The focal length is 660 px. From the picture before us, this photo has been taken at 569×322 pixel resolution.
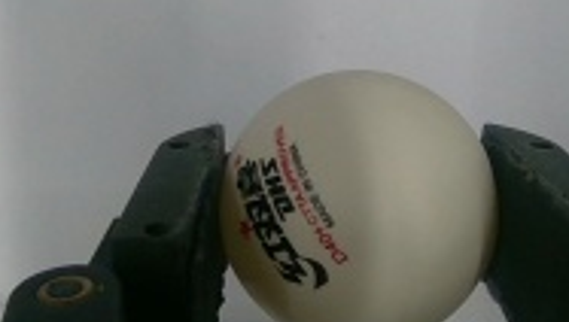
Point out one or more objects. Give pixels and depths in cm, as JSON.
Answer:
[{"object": "white ping-pong ball", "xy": [381, 183], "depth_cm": 7.6}]

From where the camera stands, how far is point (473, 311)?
26.1 centimetres

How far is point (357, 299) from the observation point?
77mm

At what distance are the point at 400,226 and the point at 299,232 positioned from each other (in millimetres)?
12

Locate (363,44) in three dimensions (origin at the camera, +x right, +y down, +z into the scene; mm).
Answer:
(29, -43, 242)

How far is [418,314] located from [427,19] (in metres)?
0.176

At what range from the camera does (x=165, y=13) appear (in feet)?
0.822

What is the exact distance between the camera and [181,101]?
0.258 meters

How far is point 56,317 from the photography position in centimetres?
6.3

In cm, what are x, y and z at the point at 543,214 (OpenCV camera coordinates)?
(3.0, 0.6, 7.5)

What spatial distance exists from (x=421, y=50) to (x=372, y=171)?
0.173 metres

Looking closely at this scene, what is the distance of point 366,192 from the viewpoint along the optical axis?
0.076m

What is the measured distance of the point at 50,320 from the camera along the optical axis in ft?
0.207

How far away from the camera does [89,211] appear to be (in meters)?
0.275

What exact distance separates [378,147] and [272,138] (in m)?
0.013

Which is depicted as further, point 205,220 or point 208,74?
point 208,74
